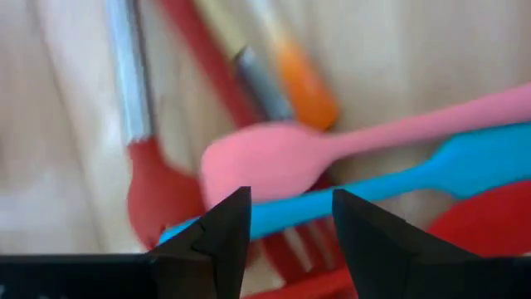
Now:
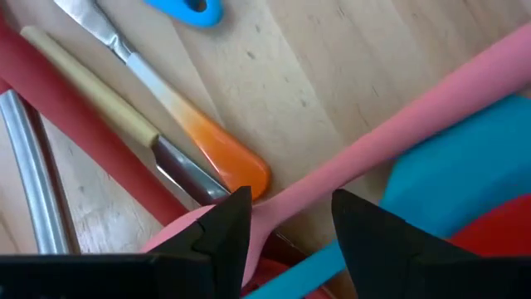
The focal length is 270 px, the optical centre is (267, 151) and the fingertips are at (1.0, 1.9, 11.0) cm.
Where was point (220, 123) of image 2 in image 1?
[308, 56]
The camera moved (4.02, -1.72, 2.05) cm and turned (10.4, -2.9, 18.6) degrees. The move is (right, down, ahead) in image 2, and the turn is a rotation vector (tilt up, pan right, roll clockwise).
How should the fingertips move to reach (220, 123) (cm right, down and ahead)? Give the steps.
Match in image 1: (308, 56)
Lens distortion: small
With the camera's turn undone = (308, 56) rotated by (-10.4, 2.9, -18.6) degrees = (296, 97)
Disparity in x = 296 - 220 = 76 px
Pixels from centre = 296 - 267 = 29 px
Depth = (focal length * move right - pixels from centre * move ahead) / disparity = (270 * 4.02 - 29 * 2.05) / 76 = (1085.4 - 59.45) / 76 = 1025.95 / 76 = 13.5 cm
Right of the camera = (x - centre x) * depth / focal length = (220 - 267) * 13.5 / 270 = -2.4 cm
Down from the camera = (y - centre y) * depth / focal length = (123 - 151) * 13.5 / 270 = -1.4 cm
Offset = (right, down, depth) - fingertips = (-2.4, -1.4, 13.5) - (1.0, 1.9, 11.0) = (-3.4, -3.3, 2.5) cm
Between the fingers? no
